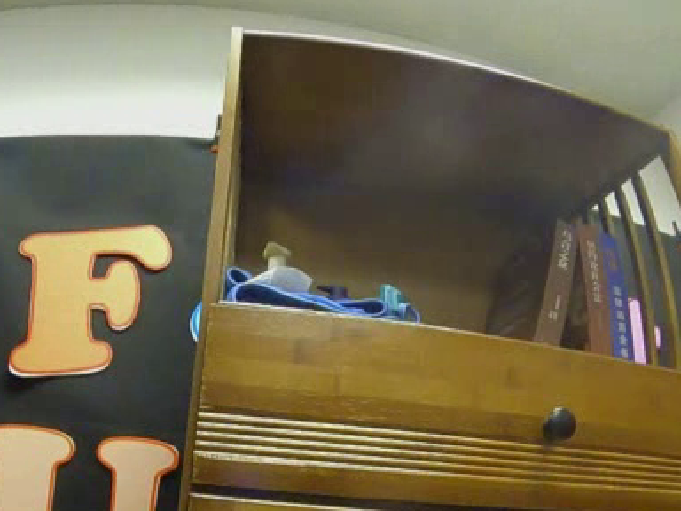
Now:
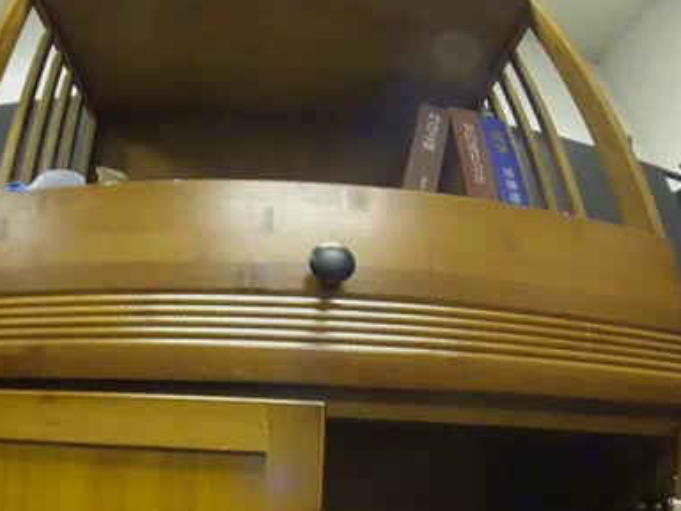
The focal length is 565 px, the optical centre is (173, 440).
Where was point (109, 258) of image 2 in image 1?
[400, 395]
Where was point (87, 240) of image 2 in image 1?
[381, 376]
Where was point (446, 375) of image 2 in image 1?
[611, 503]
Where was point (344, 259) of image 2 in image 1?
[569, 420]
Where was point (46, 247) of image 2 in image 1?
[345, 376]
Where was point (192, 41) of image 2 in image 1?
[360, 124]
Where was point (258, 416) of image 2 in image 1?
out of view
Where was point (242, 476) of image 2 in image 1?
out of view
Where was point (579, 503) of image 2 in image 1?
out of view
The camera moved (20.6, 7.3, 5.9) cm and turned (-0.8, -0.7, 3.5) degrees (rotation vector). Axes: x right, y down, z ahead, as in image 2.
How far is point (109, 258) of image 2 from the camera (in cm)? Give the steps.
In image 1: (400, 395)
Lens distortion: too large to triangulate
Depth by eye ≈ 32.6 cm
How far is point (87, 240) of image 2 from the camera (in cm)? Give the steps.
In image 1: (381, 376)
Lens distortion: too large to triangulate
Depth by eye ≈ 33.0 cm
